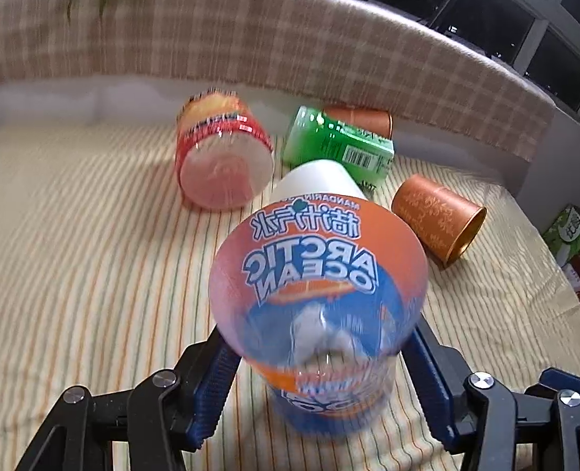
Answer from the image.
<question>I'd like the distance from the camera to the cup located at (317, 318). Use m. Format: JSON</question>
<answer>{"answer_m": 0.077}</answer>
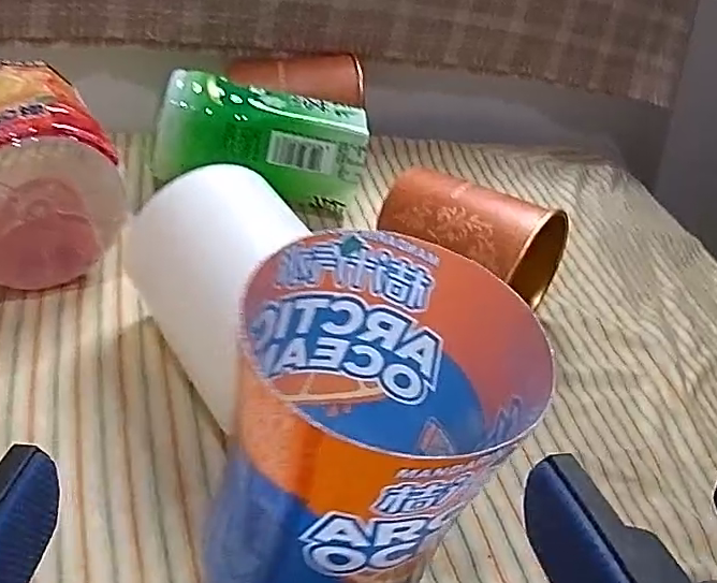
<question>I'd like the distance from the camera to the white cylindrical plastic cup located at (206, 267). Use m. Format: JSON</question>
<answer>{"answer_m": 0.232}</answer>
